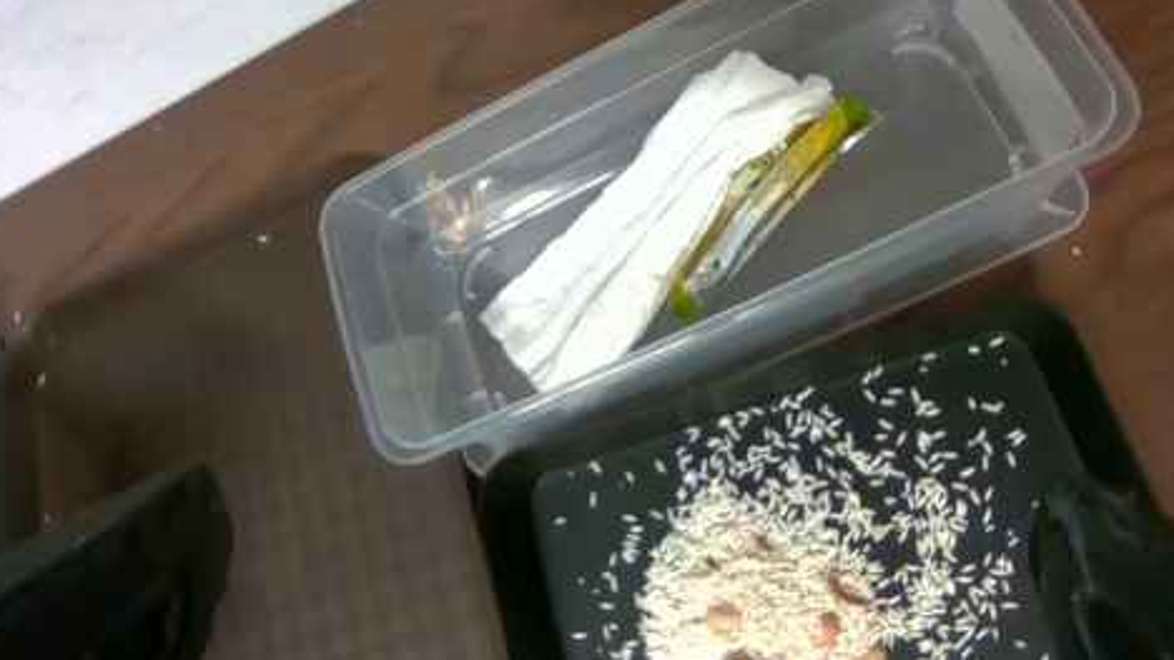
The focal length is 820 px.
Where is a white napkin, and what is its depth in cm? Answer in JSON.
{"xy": [568, 314], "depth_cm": 40.9}
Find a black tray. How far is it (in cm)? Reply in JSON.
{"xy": [540, 483], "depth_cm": 41.0}
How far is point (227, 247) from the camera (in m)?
0.511
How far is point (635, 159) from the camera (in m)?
0.411
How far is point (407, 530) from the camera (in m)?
0.424
